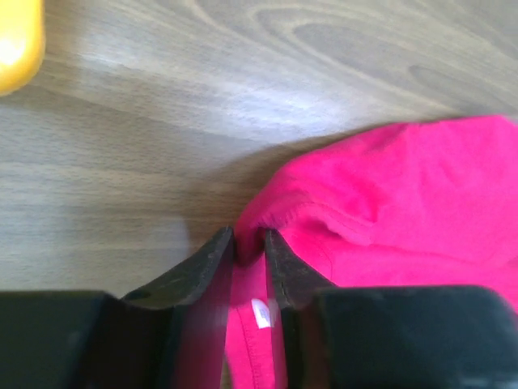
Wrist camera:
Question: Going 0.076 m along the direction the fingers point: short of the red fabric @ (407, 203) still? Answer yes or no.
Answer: no

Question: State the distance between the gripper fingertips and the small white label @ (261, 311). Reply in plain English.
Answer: The distance separating the small white label @ (261, 311) from the fingertips is 70 mm.

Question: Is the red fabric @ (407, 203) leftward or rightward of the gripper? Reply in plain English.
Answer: The lateral correction needed for the red fabric @ (407, 203) is to the right.

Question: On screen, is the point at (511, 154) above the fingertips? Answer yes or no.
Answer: Yes.

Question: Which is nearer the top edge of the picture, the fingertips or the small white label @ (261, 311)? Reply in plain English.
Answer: The fingertips are closer to the top edge than the small white label @ (261, 311).

